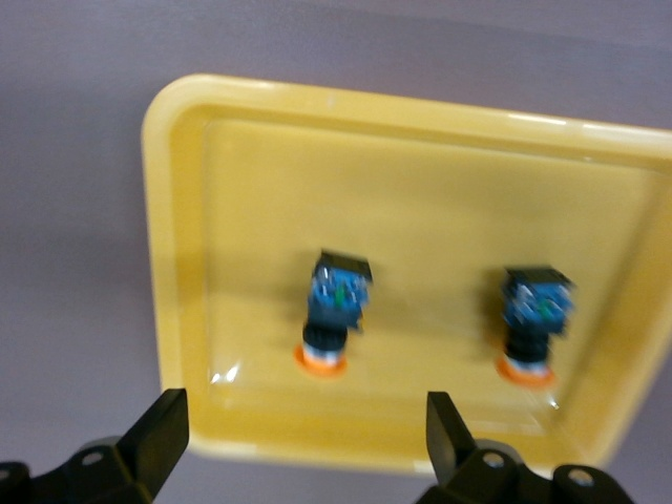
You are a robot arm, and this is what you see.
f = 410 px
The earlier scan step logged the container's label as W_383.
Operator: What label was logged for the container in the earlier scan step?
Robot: The label logged for the container was W_383.
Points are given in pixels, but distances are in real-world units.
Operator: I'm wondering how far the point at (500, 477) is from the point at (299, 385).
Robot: Roughly 234 mm
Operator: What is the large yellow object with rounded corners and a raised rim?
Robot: A shallow tray
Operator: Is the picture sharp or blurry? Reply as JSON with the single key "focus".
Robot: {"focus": "blurry"}
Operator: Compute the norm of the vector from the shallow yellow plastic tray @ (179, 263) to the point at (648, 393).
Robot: Roughly 365 mm
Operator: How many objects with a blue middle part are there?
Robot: Two
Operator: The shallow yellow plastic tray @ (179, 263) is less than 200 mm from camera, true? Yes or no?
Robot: No
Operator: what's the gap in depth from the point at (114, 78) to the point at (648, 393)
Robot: Roughly 87 mm
